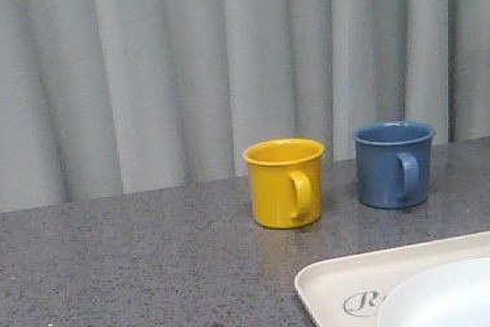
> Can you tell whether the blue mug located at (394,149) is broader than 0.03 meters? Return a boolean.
True
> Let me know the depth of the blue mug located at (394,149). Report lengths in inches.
~23.8 inches.
